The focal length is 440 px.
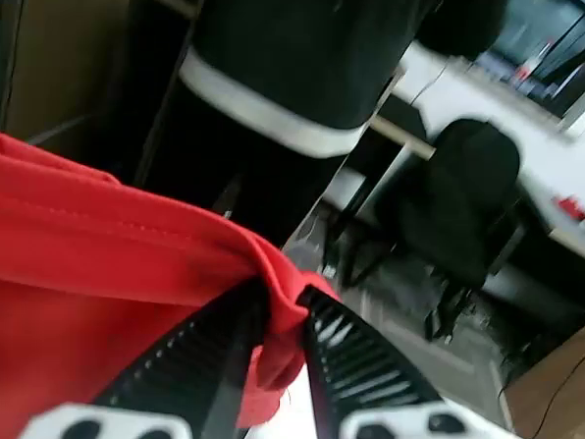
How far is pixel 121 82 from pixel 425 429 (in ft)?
8.66

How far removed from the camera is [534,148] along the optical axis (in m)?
2.16

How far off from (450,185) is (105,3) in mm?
1717

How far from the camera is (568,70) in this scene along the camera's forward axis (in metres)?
2.06

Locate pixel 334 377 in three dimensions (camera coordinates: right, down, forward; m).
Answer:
(0.009, 0.033, 0.091)

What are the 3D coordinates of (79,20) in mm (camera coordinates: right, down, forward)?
(-852, -796, 1810)

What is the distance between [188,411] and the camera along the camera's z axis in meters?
0.08

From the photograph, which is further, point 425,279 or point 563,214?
point 425,279

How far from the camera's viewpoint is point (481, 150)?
6.727ft

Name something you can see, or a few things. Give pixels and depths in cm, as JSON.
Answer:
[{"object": "dark chair", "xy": [462, 213], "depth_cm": 195.3}]

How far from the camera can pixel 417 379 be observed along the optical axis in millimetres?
90

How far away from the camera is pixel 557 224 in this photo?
170.2 centimetres

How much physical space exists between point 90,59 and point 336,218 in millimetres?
1422

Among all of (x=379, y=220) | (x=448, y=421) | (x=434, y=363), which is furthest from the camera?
(x=379, y=220)

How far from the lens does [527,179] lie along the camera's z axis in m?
2.10

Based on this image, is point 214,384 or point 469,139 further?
point 469,139

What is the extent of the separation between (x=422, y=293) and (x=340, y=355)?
7.393 feet

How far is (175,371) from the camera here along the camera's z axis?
0.09 m
